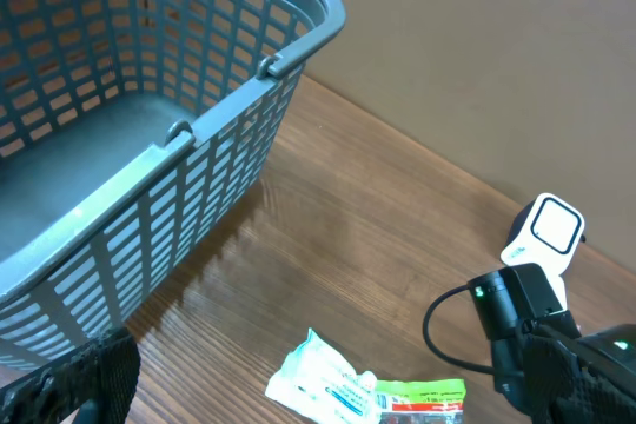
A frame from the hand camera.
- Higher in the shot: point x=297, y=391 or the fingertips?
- The fingertips.
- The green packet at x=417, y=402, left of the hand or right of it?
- Right.
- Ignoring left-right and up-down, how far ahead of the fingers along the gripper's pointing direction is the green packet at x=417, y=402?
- Approximately 21.8 centimeters.
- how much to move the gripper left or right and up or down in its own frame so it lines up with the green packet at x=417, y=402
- 9.3 centimeters right, 30.6 centimeters down.
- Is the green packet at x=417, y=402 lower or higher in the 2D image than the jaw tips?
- Lower.
